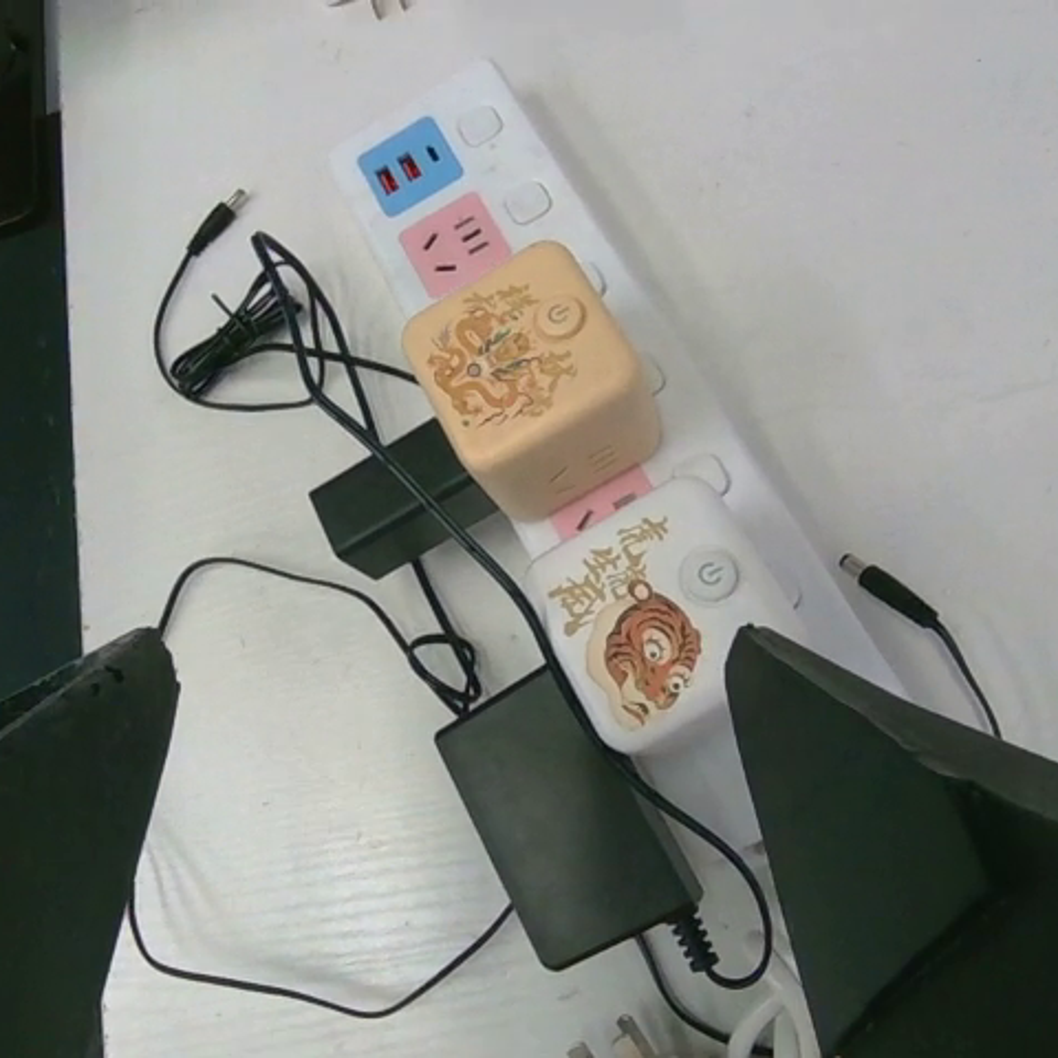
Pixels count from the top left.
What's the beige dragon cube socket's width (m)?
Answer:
From the image, the width of the beige dragon cube socket is estimated at 0.055 m.
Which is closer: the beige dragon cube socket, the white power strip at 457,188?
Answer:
Of the beige dragon cube socket and the white power strip at 457,188, nearest the camera position is the beige dragon cube socket.
